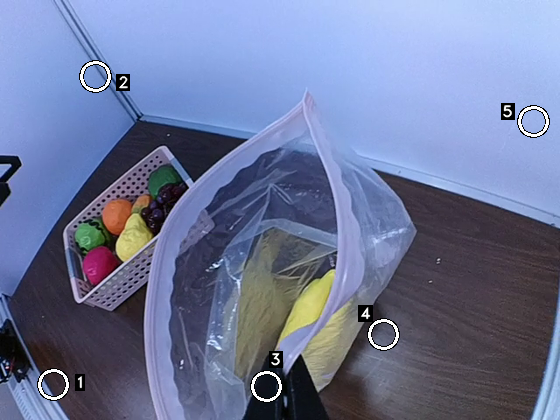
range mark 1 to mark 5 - 37.4 in.
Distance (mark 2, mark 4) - 37.7 in.
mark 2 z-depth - 27.6 in.
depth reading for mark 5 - 11.6 in.
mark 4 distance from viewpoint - 14.2 in.
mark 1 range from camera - 15.8 in.
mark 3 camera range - 2.8 in.
